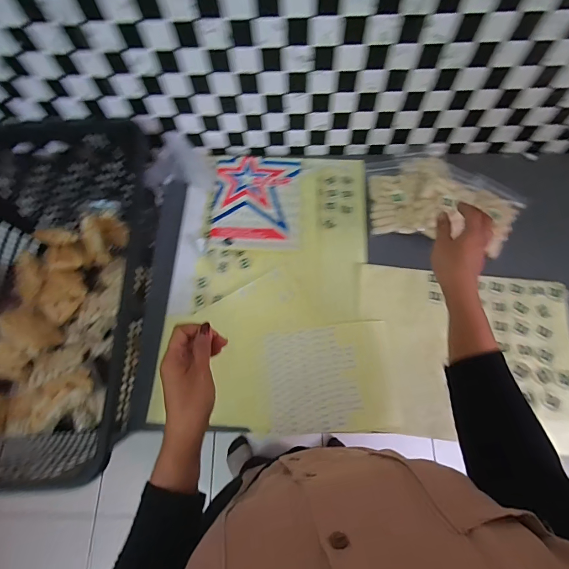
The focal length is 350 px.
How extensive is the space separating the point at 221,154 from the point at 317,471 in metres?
0.56

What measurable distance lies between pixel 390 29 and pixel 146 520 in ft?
2.12

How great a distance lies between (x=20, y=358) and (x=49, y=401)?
0.12 m

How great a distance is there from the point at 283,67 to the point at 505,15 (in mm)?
292

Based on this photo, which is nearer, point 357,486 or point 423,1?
point 357,486

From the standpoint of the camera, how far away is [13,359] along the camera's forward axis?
0.70m

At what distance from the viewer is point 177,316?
55.6 centimetres

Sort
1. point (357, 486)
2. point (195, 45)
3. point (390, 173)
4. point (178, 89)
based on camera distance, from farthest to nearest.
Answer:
1. point (390, 173)
2. point (178, 89)
3. point (195, 45)
4. point (357, 486)

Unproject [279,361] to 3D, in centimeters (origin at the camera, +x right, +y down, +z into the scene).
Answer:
(-0.8, 12.0, 54.4)

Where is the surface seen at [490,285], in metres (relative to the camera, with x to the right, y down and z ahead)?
(0.339, 0.001, 0.576)

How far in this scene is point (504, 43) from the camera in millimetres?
476

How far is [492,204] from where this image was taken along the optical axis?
1.938 ft

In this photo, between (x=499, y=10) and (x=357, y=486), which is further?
(x=499, y=10)

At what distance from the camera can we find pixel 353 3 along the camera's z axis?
1.431 ft

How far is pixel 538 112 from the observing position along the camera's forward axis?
0.59 meters

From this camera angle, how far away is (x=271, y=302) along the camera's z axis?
58.0 centimetres

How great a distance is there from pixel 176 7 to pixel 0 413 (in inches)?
29.75

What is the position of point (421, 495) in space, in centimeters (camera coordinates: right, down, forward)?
(9.8, 15.1, 25.1)

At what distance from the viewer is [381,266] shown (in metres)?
0.58

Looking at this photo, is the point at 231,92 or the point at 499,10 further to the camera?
the point at 231,92

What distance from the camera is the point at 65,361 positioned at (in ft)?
2.42

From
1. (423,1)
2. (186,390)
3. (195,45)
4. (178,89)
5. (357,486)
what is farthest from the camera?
(178,89)

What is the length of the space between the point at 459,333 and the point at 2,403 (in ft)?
2.68
